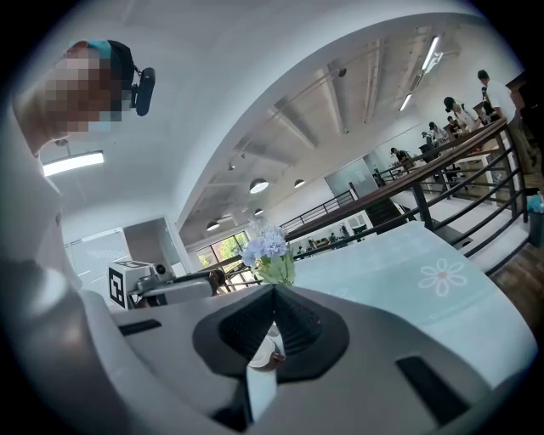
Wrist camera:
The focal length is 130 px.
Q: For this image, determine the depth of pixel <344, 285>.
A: 439 mm
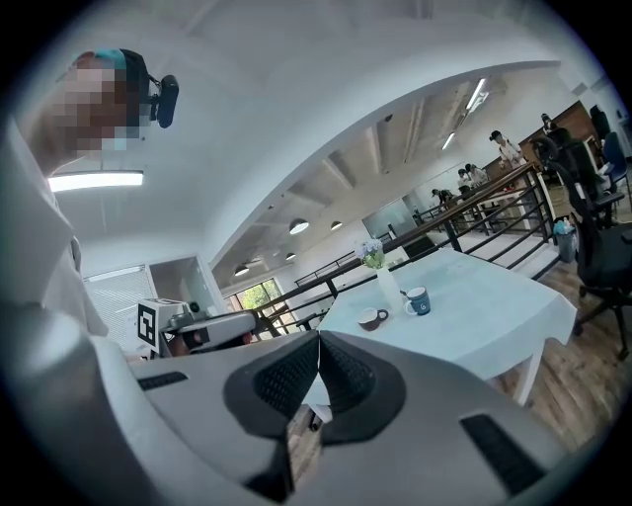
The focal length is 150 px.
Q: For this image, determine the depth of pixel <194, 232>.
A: 2486 mm
